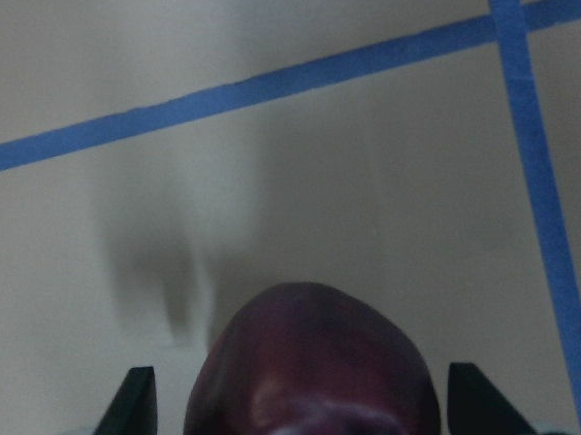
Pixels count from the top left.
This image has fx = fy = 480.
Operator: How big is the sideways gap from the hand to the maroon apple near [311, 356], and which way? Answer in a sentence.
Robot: The left/right gap between the gripper fingers and the maroon apple near [311, 356] measures 2 mm to the right.
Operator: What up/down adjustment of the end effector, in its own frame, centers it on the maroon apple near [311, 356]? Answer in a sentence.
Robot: In the gripper's frame, the maroon apple near [311, 356] sits relative to its pointing line, up or down, at 14 mm up.
